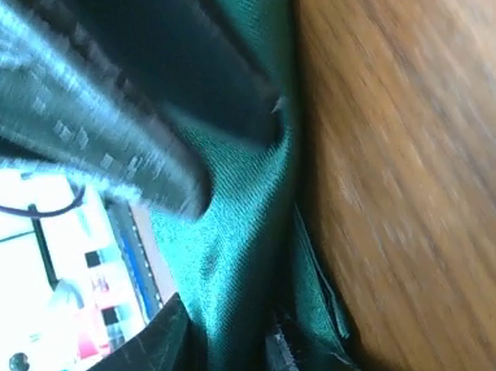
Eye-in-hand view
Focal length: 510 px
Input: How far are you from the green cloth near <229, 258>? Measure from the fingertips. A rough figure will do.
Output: Around 5 centimeters, I'd say.
